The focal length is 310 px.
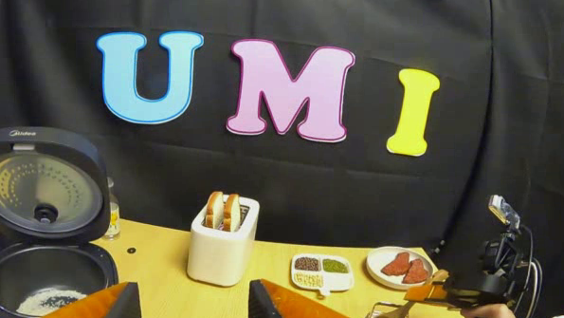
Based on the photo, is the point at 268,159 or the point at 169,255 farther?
the point at 268,159

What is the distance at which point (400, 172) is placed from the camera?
37.88 inches

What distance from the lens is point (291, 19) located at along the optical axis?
2.656 ft

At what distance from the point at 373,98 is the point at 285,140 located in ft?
1.007

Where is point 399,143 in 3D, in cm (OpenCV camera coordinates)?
(38.1, -5.0, 93.7)

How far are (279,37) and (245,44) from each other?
10.2cm

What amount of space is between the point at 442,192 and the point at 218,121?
0.829 m

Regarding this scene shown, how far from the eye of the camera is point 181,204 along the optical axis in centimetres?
91.1

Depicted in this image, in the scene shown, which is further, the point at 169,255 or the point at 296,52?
the point at 296,52

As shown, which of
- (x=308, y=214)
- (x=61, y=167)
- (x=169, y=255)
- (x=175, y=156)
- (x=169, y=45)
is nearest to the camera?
(x=61, y=167)

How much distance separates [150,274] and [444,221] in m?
1.025

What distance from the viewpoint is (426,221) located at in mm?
1034

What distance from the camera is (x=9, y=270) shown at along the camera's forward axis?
1.051 ft

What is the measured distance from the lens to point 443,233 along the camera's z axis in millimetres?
1064

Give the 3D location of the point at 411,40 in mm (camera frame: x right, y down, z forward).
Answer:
(437, -406, 849)

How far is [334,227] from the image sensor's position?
0.986m

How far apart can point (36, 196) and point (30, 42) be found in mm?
752

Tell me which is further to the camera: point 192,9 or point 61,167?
point 192,9

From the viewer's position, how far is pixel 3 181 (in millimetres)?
314

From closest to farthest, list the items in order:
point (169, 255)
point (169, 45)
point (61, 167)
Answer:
point (61, 167) → point (169, 255) → point (169, 45)

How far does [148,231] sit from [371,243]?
29.21 inches

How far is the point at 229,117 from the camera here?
2.833 ft

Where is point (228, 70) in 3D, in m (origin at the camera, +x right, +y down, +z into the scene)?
(-0.143, -0.284, 0.830)
